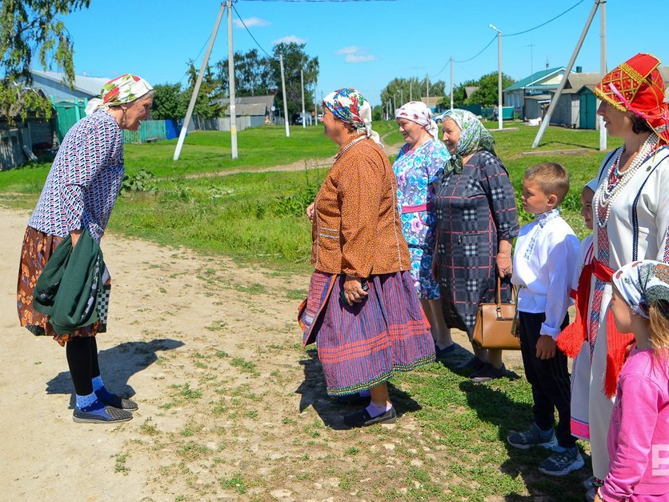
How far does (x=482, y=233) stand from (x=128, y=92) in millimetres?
2344

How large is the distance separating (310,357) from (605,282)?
110 inches

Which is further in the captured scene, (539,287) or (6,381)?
(6,381)

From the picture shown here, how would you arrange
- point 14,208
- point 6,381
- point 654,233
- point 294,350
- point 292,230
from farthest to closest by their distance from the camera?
point 14,208
point 292,230
point 294,350
point 6,381
point 654,233

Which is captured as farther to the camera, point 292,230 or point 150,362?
point 292,230

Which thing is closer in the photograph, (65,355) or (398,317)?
(398,317)

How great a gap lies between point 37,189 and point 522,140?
24.5 meters

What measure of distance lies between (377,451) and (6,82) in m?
28.8

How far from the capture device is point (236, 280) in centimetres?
782

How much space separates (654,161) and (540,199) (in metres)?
0.89

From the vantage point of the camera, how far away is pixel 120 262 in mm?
8270

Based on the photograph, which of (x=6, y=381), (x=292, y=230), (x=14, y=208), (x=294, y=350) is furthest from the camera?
(x=14, y=208)

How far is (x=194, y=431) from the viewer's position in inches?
155

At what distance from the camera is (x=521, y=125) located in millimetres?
57494

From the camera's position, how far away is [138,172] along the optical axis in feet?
53.6

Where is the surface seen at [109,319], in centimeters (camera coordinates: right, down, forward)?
(-184, 55, 590)

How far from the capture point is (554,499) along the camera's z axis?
334cm

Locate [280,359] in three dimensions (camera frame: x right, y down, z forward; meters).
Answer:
(-0.39, 0.78, 5.18)

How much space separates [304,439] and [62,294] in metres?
1.48

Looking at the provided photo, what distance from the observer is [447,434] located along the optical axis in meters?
3.97

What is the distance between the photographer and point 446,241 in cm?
482

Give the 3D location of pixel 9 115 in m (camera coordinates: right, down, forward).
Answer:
(-13.30, -5.53, 29.62)

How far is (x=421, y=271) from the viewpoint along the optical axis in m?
5.17
